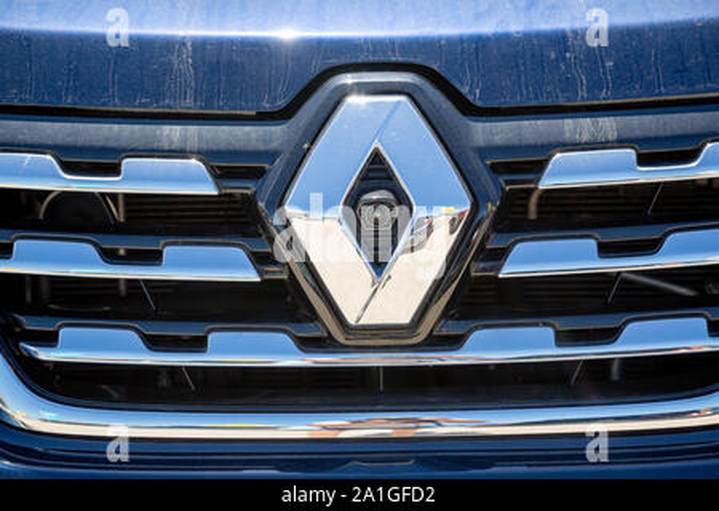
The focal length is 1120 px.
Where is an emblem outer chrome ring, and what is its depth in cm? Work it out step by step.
Location: (339, 237)
Edges: (376, 326), (377, 96)
Apparent size = √((377 − 376)² + (326 − 96)²) = 230 px
Physical size ≈ 18.5 cm
Distance = focal length × physical size / apparent size = 1120 × 18.5 / 230 = 90.1 cm
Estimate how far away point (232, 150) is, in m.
0.908
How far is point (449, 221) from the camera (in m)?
0.902
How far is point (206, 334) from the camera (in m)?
0.939
